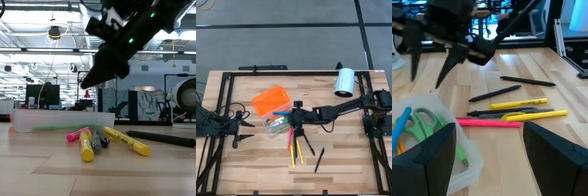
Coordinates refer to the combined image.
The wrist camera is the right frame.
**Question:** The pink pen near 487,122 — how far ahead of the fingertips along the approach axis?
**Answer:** Around 20.0 centimetres.

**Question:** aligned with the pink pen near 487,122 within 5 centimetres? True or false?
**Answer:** False.

